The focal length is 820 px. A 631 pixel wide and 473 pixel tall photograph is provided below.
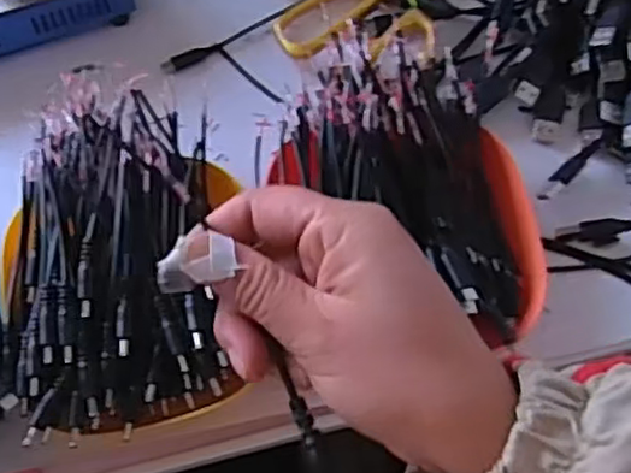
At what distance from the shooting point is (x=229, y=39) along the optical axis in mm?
509

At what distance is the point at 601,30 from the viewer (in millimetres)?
480

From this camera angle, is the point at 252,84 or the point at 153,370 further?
the point at 252,84

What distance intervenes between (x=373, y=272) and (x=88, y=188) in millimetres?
186

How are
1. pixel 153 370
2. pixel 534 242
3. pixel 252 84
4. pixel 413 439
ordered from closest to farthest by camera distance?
pixel 413 439, pixel 153 370, pixel 534 242, pixel 252 84

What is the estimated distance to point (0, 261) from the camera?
41.4 cm

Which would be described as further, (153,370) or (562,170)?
(562,170)

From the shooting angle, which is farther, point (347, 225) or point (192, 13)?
point (192, 13)

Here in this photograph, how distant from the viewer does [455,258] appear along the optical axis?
410mm

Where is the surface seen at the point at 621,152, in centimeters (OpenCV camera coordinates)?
(17.2, -4.8, 47.4)

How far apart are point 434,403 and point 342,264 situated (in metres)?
0.054

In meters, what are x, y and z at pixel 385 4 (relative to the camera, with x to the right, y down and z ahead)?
(0.043, -0.144, 0.506)

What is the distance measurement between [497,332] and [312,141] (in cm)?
13.5

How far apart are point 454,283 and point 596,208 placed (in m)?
0.115

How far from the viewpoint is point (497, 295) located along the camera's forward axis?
41.9 centimetres

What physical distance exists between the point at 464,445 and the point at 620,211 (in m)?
0.242

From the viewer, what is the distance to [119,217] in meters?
0.401

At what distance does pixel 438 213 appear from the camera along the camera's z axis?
0.423 meters

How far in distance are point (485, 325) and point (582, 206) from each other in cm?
10.9

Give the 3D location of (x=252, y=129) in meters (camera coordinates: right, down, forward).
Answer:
(-0.038, -0.063, 0.480)

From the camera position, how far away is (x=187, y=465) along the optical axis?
0.421m

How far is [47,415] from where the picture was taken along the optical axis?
373mm

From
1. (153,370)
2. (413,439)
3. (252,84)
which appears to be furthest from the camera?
(252,84)
